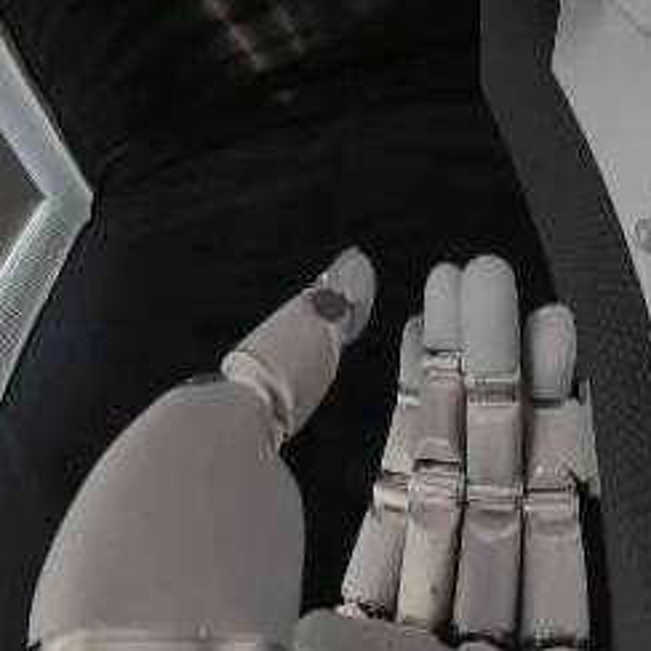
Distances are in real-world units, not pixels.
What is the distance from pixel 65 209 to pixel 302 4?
135.8 cm

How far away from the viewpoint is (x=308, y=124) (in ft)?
4.141

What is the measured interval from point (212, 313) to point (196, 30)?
0.816 m

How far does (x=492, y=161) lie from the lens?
934 millimetres

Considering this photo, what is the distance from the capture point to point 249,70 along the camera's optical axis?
1.218 m

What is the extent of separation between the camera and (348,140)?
114.5 centimetres

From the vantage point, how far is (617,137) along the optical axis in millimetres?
209

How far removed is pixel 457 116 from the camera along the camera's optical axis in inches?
41.55

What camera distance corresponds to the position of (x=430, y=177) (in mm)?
967

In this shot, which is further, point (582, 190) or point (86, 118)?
point (86, 118)

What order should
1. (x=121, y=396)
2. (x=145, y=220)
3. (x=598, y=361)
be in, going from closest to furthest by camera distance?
(x=598, y=361)
(x=121, y=396)
(x=145, y=220)

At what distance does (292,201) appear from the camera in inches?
42.98

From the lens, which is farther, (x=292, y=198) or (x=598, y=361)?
(x=292, y=198)

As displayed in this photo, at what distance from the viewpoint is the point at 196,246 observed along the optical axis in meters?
1.154

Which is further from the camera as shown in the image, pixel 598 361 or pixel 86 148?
pixel 86 148

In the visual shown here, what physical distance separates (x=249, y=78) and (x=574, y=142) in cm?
123.5

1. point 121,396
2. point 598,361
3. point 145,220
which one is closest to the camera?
point 598,361

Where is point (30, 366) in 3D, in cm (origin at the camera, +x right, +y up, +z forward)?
(-125.9, -8.8, 126.6)

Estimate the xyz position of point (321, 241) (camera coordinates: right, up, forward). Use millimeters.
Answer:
(-11, 180, 979)

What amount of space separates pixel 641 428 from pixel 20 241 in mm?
2079

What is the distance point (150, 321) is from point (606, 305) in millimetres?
1131

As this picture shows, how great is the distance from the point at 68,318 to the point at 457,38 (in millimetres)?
1625

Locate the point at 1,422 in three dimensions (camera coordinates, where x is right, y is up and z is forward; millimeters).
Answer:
(-1419, -272, 1200)
